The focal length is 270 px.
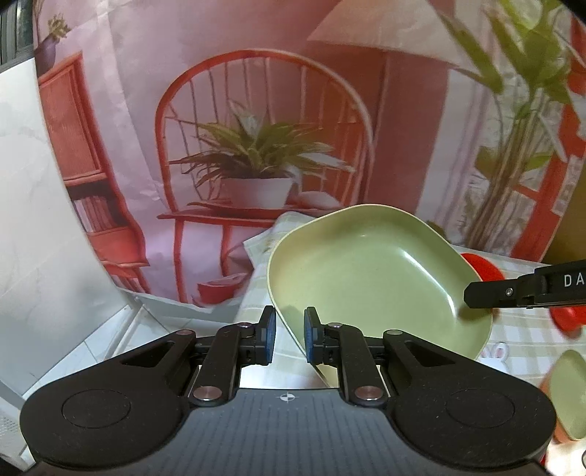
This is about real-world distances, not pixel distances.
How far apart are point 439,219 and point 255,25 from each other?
49.4cm

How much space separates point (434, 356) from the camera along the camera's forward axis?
0.239ft

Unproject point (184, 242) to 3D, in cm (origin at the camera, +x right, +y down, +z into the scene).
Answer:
(-24.9, -0.4, 61.2)

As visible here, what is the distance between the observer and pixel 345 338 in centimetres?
8.9

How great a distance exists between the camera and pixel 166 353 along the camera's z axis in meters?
0.07

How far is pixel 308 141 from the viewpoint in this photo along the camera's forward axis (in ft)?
1.46

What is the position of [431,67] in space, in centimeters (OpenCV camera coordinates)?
(21.9, -27.4, 31.3)

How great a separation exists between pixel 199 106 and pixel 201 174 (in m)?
0.14

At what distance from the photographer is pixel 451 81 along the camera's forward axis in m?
0.32

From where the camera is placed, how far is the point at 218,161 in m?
0.49

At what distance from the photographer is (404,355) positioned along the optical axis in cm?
7.4

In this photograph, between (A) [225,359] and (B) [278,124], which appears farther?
(B) [278,124]

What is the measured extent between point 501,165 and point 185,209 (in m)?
0.66

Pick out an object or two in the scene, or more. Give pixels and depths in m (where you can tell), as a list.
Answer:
- white panel [33,238]
- green square plate [374,278]
- red bowl [480,271]
- red chair [263,215]: 0.570 m

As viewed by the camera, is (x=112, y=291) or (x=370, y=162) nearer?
(x=370, y=162)

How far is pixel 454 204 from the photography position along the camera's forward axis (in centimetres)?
46.9

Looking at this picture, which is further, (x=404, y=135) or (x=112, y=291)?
(x=112, y=291)

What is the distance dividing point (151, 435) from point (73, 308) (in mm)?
1043
